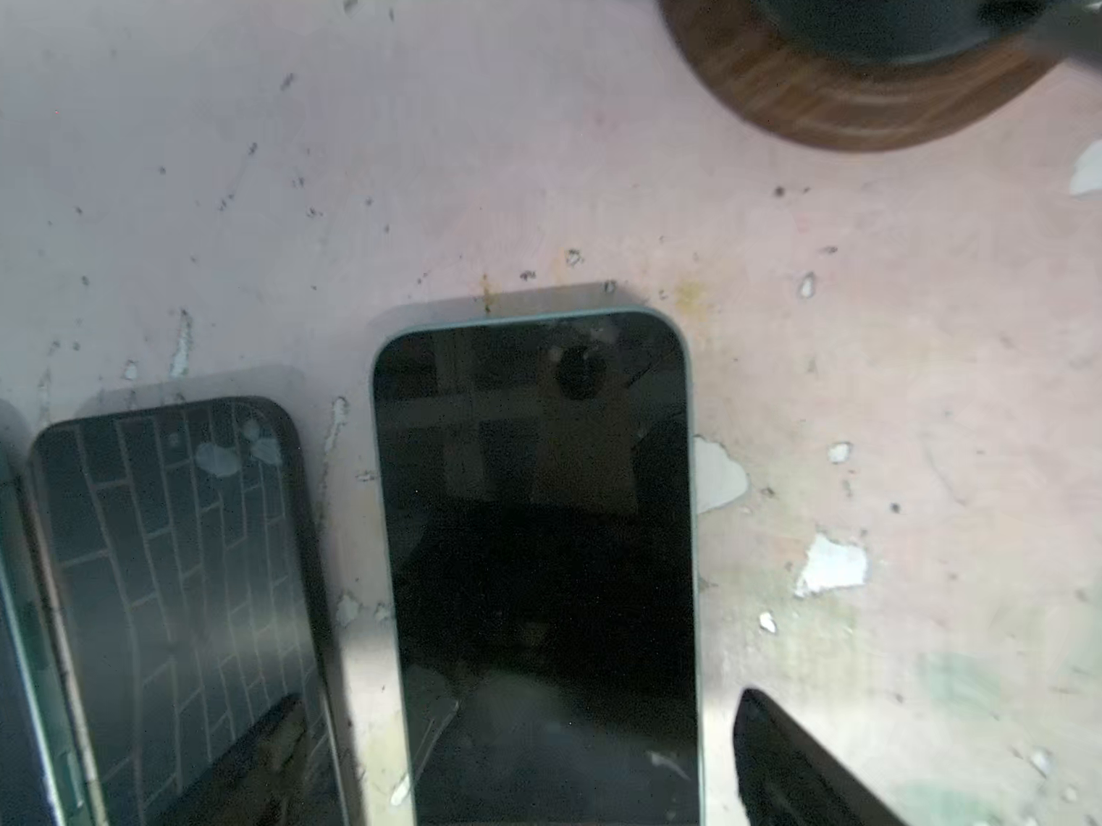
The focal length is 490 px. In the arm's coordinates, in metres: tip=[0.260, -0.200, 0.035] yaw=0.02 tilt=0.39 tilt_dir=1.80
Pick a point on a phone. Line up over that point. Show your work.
Phone: pixel (533, 423)
Where the gripper would land: (521, 653)
Error right in the image ≈ 0.003 m
Error up in the image ≈ 0.051 m
Image right, in the arm's axes = (cos(yaw), sin(yaw)) = (cos(0.02), sin(0.02)) = (1.000, 0.020)
Image up, in the arm's axes = (-sin(yaw), cos(yaw)) = (-0.020, 1.000)
Move = error right × image right + error up × image up = 0.003 × (1.000, 0.020) + 0.051 × (-0.020, 1.000) = (0.002, 0.051) m
Target = tip + move = (0.260, -0.200) + (0.002, 0.051) = (0.262, -0.149) m
Distance to move = √(0.002² + 0.051²) = 0.051 m
Lined up before moving (within 0.02 m)? 0.051 ≥ 0.02, so no
